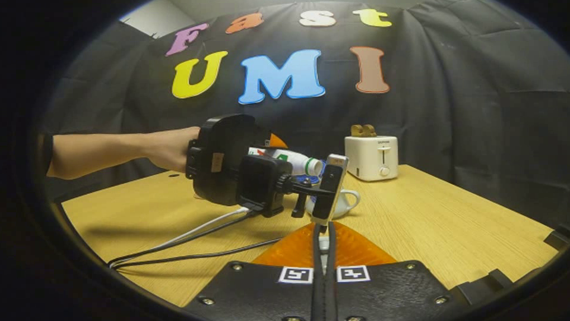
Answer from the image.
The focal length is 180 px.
> Quick one: how much further out is point [452, 134] than point [388, 239]? [inches] Leave out the unit.
11.2
> The white toaster seen at [371, 157] and the light wooden table seen at [435, 222]: which is further from the camera?
white toaster
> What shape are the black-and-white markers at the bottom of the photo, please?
They are roughly rectangular.
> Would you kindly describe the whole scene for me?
A wide-angle view shows a light wooden table in front of a dark cloth backdrop decorated with colourful letters. A person's arm reaches in from the left with a black handheld device, near a white cup, and a toaster stands towards the back. The camera's own gripper, with orange fingers and black-and-white markers, is at the bottom.
> What's the camera's distance to the point seen at [346, 202]? [inches] Leave out the unit.
13.0
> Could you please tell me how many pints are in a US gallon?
Eight pints.
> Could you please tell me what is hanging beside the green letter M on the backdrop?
The letter M is actually blue, and it hangs between a yellow U and a brownish I.
